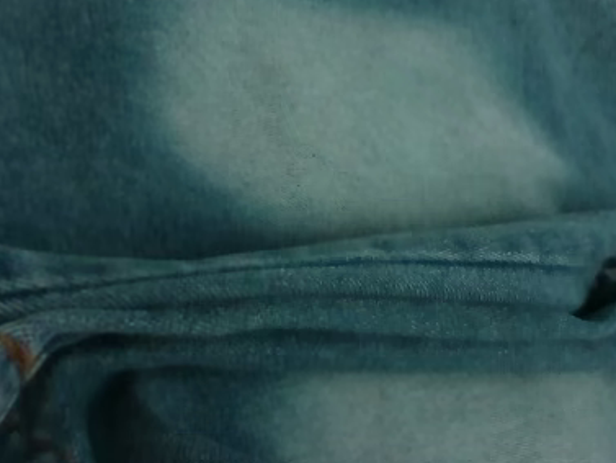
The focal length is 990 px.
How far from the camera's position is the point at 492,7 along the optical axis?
0.37 meters

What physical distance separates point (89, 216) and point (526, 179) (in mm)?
172

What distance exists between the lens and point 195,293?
20.3 centimetres

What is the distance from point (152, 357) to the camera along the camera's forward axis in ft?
0.68

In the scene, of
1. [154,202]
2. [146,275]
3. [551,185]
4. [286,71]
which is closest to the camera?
[146,275]

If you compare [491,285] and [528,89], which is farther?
[528,89]

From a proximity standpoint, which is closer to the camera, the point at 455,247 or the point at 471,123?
the point at 455,247

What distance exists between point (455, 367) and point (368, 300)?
40 mm

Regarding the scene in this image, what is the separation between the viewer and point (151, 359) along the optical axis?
20.8cm

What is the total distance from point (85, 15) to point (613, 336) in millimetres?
170

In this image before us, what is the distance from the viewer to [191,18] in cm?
27.4

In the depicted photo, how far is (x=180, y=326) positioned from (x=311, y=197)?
8.5 cm

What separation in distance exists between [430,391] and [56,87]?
130 mm

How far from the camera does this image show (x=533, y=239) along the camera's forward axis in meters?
0.26

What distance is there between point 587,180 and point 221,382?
192mm

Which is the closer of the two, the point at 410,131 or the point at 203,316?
the point at 203,316

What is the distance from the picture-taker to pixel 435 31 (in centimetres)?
34.6

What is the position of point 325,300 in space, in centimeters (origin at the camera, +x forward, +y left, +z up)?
(22.3, -0.4, -1.5)

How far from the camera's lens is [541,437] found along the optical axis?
0.30 meters

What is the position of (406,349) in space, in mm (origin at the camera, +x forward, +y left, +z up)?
(242, -24, -28)

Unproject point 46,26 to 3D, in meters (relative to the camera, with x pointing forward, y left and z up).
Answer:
(0.240, 0.063, 0.050)

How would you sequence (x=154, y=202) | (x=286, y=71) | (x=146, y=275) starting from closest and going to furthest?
(x=146, y=275), (x=154, y=202), (x=286, y=71)

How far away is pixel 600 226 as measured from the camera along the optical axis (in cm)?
29.1
